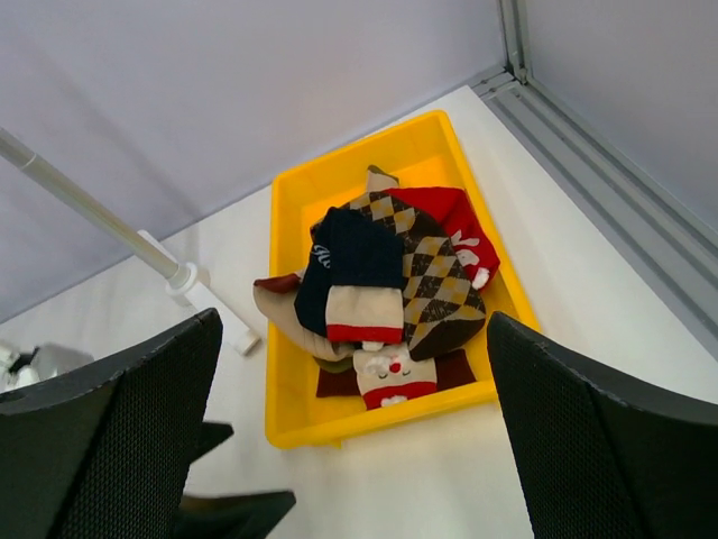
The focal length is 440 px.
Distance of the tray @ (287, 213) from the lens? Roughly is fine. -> 58 cm.
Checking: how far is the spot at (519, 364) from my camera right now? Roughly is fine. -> I'd estimate 12 cm.
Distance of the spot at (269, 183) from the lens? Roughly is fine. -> Somewhere near 74 cm.
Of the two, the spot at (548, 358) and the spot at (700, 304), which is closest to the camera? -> The spot at (548, 358), I think.
